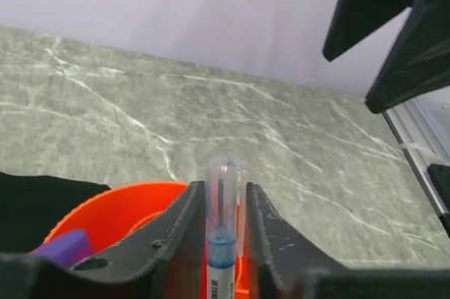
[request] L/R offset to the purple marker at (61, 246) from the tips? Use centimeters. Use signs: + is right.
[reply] -6.7
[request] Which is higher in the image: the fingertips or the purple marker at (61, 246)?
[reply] The fingertips.
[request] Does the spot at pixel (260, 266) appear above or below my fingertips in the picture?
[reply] Below.
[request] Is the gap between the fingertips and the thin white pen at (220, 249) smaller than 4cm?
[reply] Yes.
